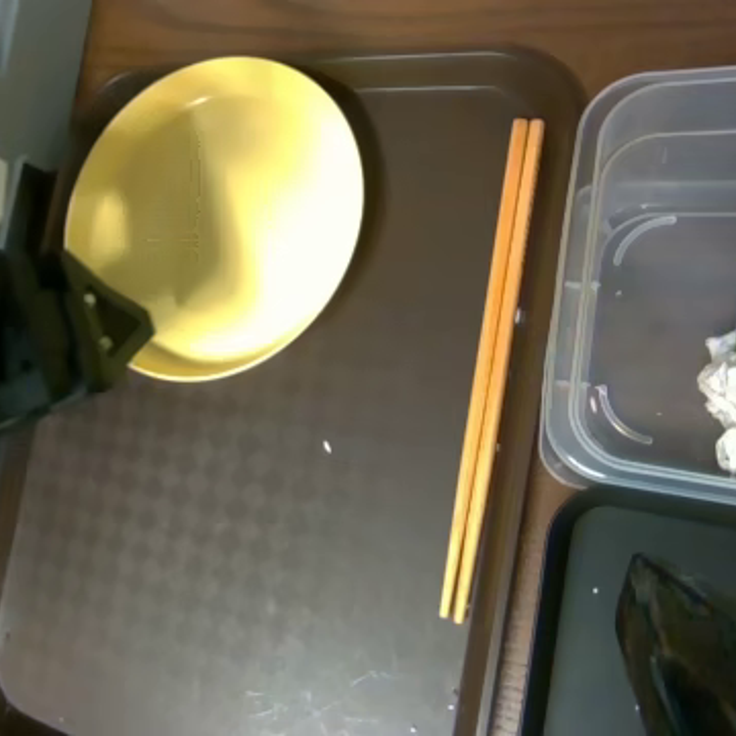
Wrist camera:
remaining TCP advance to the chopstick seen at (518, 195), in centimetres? 25.0 cm
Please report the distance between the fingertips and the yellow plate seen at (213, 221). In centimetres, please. 31.3 cm
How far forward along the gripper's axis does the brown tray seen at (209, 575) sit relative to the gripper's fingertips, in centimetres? 20.0 cm
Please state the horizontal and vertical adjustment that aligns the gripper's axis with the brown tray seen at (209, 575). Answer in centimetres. 4.0 cm to the left; 17.4 cm down
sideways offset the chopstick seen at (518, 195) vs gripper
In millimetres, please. 111 mm to the right
